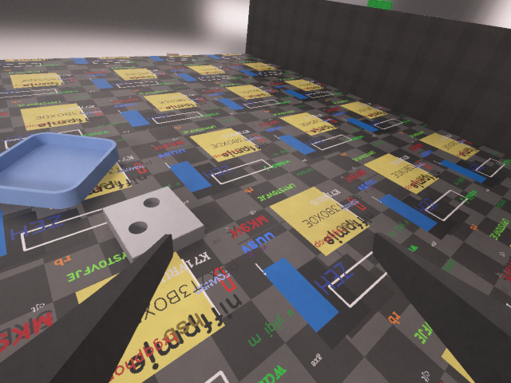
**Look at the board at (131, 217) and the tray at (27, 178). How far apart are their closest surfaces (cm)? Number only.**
4

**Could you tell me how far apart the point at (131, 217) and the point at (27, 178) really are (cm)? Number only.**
13

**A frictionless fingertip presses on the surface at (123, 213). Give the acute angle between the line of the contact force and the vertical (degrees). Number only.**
0

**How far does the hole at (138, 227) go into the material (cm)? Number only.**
1

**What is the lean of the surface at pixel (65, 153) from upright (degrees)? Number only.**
90

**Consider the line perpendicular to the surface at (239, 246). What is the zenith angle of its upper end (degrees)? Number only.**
0

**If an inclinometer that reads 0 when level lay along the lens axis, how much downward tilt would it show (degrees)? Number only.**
37

